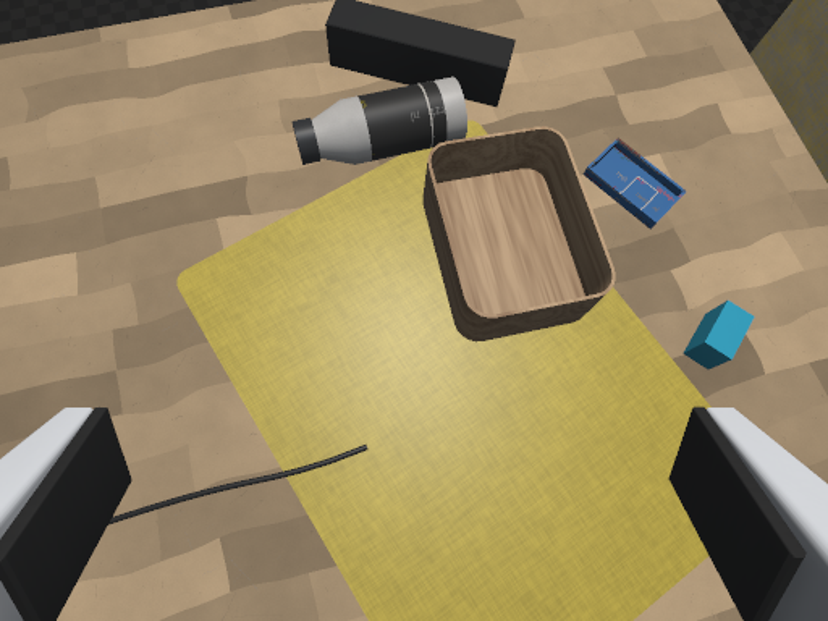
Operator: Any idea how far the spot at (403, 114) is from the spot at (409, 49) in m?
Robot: 0.062
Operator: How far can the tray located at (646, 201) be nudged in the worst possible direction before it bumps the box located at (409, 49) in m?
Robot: 0.085
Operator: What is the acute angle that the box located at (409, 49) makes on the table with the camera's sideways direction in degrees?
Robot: 15
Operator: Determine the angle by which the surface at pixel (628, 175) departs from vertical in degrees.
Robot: 90
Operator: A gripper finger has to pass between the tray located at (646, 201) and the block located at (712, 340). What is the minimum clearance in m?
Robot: 0.071
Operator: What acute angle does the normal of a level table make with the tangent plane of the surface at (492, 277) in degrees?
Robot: 90
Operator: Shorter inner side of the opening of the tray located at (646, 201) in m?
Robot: 0.034
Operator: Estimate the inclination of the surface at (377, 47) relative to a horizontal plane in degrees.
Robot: 90
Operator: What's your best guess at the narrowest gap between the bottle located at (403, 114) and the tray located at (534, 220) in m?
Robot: 0.020
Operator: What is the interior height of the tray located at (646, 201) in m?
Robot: 0.008
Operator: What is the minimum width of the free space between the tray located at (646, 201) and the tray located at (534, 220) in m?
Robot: 0.029
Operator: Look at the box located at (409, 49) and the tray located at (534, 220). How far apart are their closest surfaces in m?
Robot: 0.057
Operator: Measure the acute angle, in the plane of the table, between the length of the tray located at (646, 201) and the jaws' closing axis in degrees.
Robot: 45
